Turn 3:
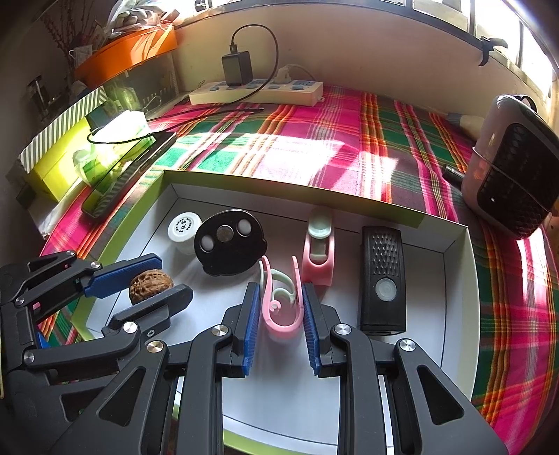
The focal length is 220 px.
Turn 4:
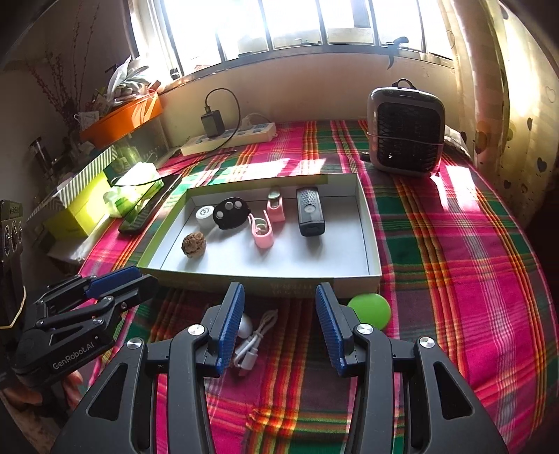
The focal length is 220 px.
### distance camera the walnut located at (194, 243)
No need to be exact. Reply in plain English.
22 centimetres, roughly.

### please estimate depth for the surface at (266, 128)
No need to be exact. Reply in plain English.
Somewhere near 46 centimetres.

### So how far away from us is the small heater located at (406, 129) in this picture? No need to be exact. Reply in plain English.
Estimated at 23 centimetres.

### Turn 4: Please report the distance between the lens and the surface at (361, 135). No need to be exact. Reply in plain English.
About 42 centimetres.

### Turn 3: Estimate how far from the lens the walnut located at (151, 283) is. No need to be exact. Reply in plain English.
It's roughly 11 centimetres from the lens.

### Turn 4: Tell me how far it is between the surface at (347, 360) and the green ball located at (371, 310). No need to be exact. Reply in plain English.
About 8 centimetres apart.

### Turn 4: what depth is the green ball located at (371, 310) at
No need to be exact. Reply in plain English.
14 centimetres, roughly.

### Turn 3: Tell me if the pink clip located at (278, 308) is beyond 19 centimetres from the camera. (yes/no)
No.

